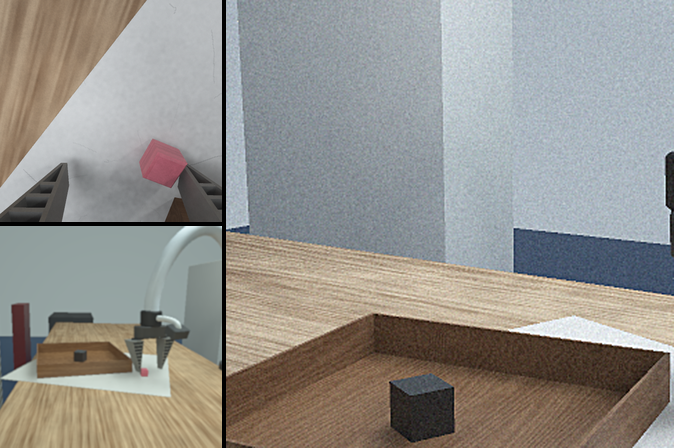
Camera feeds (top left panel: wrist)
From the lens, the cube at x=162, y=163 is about 117 millimeters away.
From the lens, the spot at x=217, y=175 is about 142 millimeters away.
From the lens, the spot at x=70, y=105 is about 124 millimeters away.
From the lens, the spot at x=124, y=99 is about 123 millimeters away.
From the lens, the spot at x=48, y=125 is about 130 millimeters away.
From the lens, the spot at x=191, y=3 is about 106 millimeters away.
